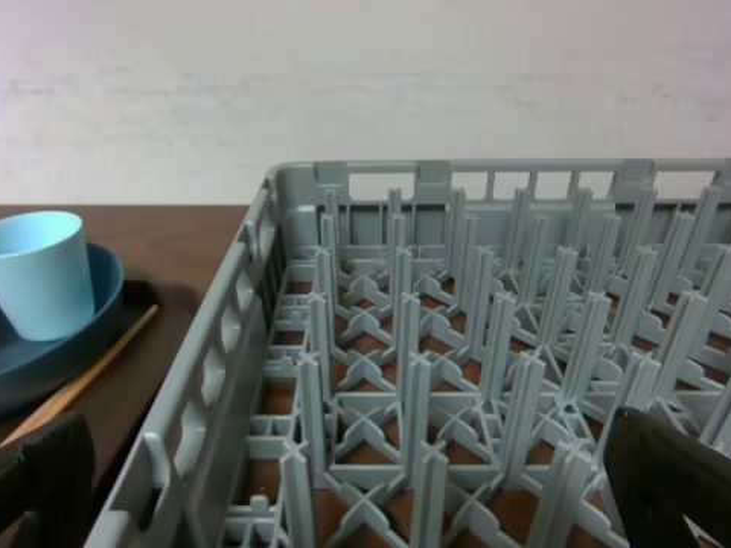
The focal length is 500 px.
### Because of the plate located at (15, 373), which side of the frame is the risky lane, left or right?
Left.

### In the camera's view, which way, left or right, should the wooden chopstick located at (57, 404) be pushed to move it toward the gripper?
Right.

